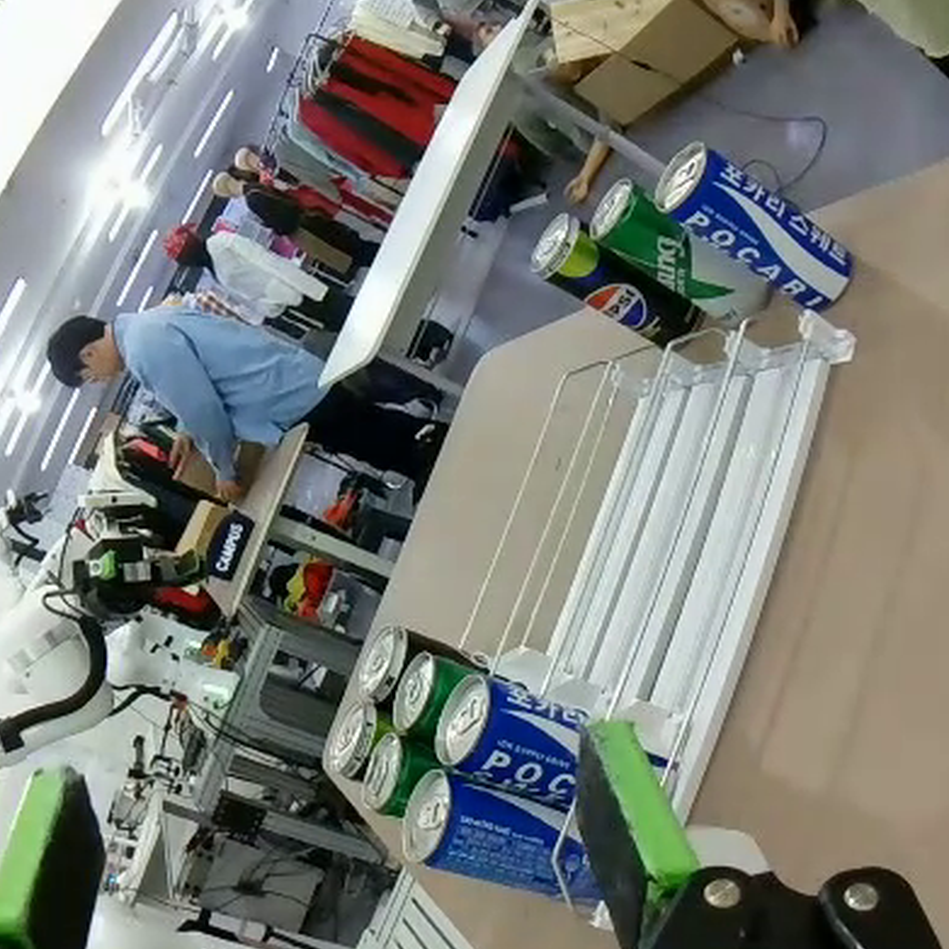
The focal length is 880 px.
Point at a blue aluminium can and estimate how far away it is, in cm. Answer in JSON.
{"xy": [506, 736], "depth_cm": 44.1}
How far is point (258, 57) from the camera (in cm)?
476.1
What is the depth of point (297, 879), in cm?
344.5
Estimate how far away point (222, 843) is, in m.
3.290
